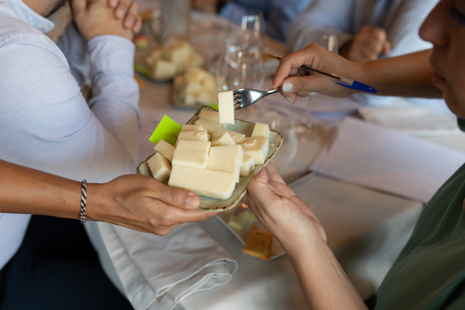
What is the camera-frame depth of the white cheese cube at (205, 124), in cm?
76.2
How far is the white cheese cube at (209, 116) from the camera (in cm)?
77.9
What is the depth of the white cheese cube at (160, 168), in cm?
65.2
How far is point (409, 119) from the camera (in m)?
1.248
